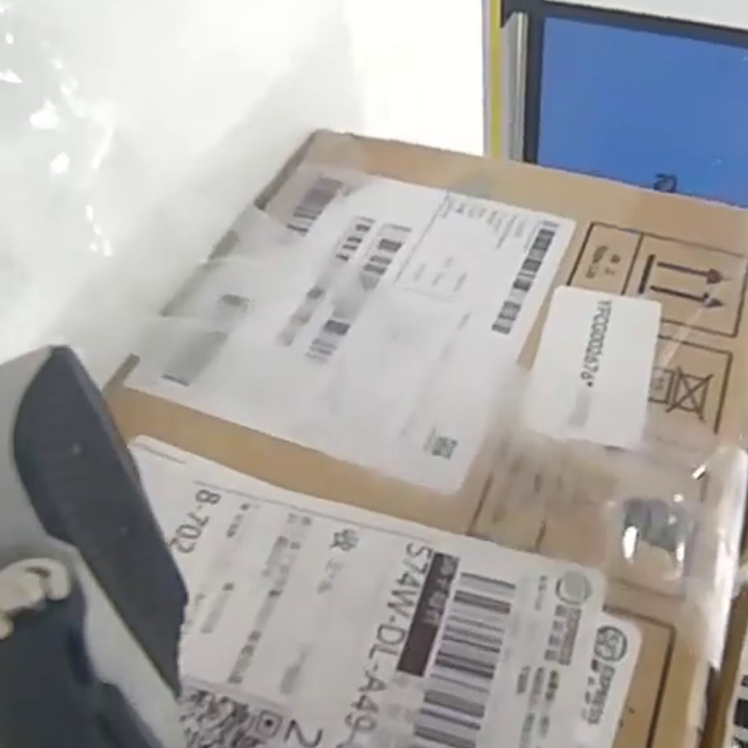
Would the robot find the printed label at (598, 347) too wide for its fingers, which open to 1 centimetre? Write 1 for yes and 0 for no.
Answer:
1
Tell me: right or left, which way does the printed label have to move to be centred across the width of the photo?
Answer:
left
